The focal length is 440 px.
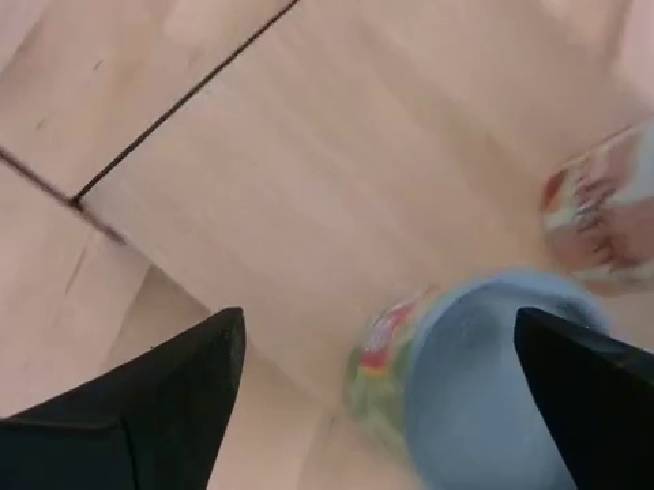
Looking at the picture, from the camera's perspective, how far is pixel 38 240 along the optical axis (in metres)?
0.18

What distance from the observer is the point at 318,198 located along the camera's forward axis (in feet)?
0.53

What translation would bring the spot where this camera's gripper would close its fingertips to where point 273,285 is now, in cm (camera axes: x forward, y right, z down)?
(4.5, -3.4, -0.5)

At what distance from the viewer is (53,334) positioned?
0.18 meters

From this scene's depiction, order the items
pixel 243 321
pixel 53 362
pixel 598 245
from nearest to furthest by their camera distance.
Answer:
pixel 243 321 < pixel 598 245 < pixel 53 362

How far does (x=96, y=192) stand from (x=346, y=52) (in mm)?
106

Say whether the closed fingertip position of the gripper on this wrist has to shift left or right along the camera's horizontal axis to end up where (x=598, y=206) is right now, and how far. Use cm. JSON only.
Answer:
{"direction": "right", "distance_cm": 7.6}

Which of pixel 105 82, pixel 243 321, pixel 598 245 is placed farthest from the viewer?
pixel 105 82

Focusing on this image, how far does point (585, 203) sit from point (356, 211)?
8.1cm

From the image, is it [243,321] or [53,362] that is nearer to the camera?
[243,321]

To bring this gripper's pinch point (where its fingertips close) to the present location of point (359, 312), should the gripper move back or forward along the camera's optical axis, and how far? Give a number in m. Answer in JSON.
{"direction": "forward", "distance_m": 0.049}

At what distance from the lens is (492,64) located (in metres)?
0.19

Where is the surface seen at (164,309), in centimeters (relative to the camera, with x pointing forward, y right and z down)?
(18.6, -6.7, 2.7)

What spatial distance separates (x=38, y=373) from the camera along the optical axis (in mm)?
173

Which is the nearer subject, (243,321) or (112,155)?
(243,321)

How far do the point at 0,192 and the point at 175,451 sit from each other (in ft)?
0.54

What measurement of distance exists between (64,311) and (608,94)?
0.825ft

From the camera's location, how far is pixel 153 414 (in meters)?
0.07

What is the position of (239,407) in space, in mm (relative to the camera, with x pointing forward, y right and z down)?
(183, -36, 67)

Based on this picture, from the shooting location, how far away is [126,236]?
14.7cm

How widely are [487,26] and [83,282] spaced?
201mm

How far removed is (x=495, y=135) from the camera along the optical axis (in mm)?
180

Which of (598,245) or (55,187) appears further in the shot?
(55,187)

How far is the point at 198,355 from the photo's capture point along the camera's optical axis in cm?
7.9

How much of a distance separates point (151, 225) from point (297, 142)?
5.9cm

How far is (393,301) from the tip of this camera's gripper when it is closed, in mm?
53

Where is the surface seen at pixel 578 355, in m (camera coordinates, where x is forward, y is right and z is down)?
(0.081, 0.047, 0.021)
